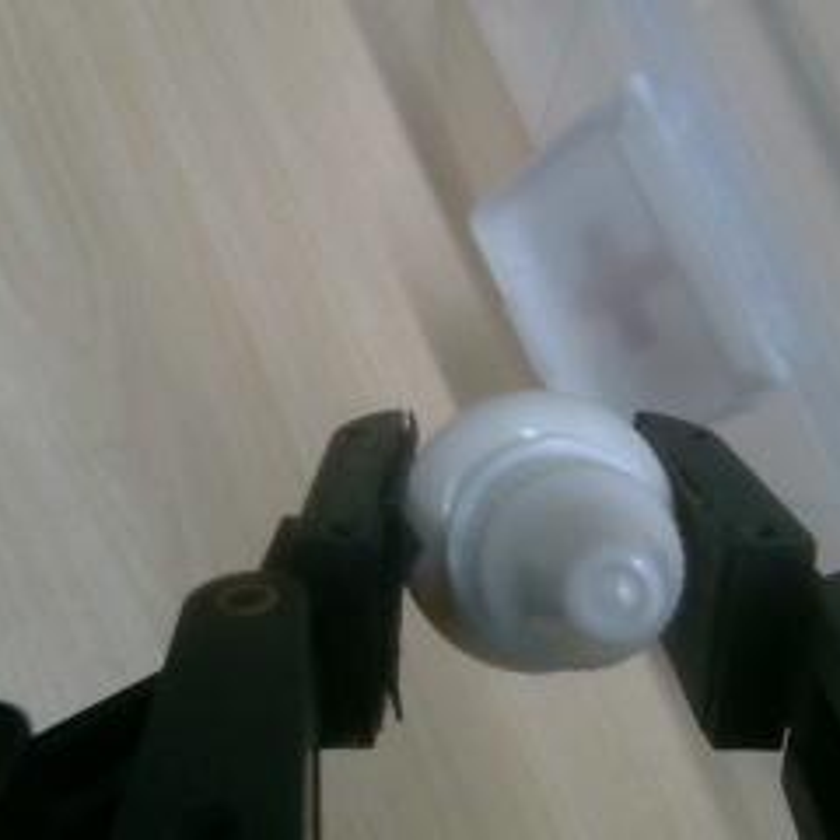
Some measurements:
Query: What's the range from the camera to the small bottle at pixel (x=547, y=572) (centimetres)? Round it. Don't use digits.
Result: Seven centimetres
Query: i wonder if the small bottle at pixel (x=547, y=572) is wider than 4 centimetres
Answer yes or no.
Result: No
